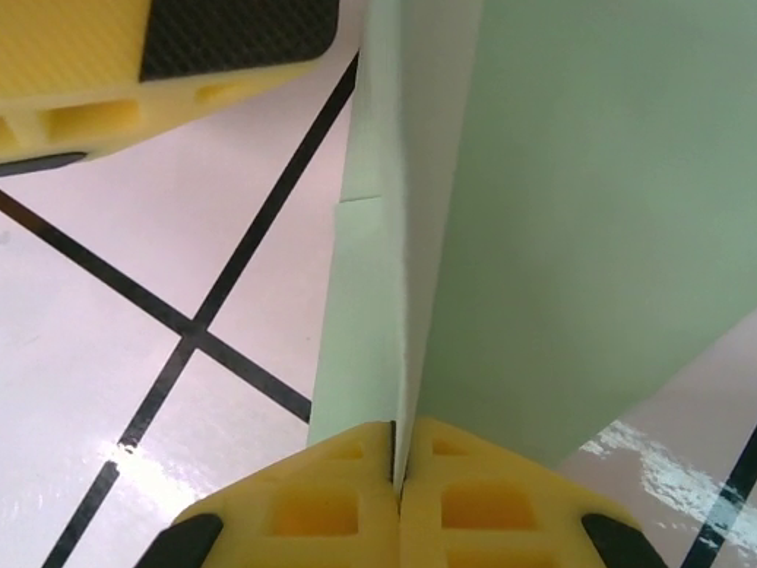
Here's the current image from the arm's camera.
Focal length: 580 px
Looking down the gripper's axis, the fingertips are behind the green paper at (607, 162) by 3.8 centimeters.
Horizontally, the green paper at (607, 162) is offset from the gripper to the right.
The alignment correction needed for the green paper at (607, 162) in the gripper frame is 4.0 centimeters right and 3.7 centimeters up.
